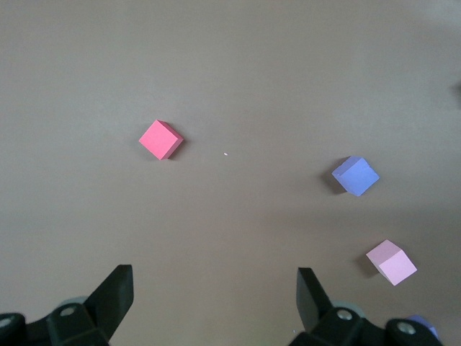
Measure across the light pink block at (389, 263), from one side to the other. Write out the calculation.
True span ~ 6.6 cm
Edge pixels: (379, 271), (404, 252)
Apparent span = sqrt((404 - 379)**2 + (271 - 252)**2) = 31 px
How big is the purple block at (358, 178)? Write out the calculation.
True span ~ 7.4 cm
Edge pixels: (344, 162), (367, 188)
Apparent span = sqrt((367 - 344)**2 + (188 - 162)**2) = 35 px
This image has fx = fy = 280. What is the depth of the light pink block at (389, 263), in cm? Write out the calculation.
Depth = focal length * true span / apparent span = 280 * 6.6 / 31 = 59.6 cm
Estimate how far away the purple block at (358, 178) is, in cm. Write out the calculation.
Depth = focal length * true span / apparent span = 280 * 7.4 / 35 = 59.2 cm
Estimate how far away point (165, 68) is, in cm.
62.2
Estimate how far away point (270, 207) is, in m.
0.651
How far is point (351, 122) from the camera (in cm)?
62.7
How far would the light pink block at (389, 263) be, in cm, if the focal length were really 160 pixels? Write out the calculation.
Depth = focal length * true span / apparent span = 160 * 6.6 / 31 = 34.1 cm
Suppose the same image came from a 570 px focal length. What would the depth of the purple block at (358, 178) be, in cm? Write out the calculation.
Depth = focal length * true span / apparent span = 570 * 7.4 / 35 = 120.5 cm
